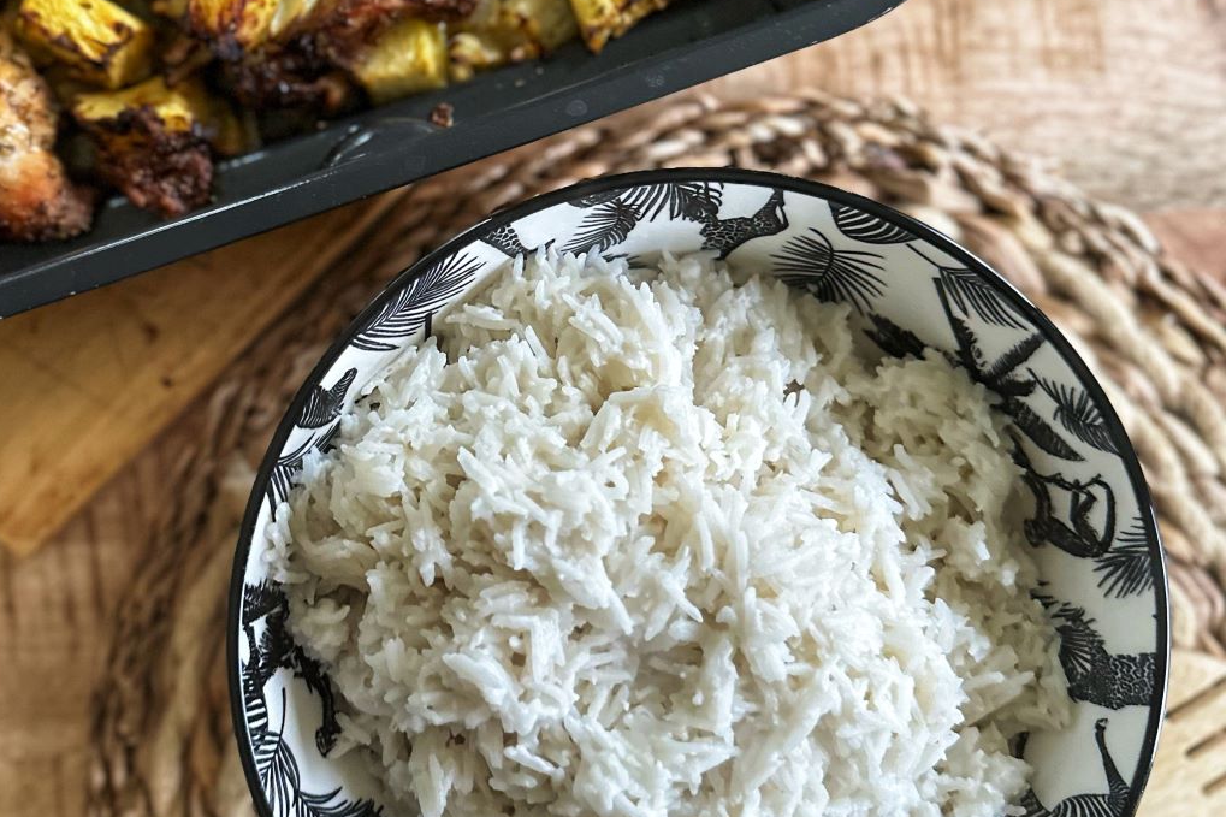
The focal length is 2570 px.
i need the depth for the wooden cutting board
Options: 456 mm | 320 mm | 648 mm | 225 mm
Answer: 648 mm
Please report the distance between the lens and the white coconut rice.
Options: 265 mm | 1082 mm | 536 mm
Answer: 536 mm
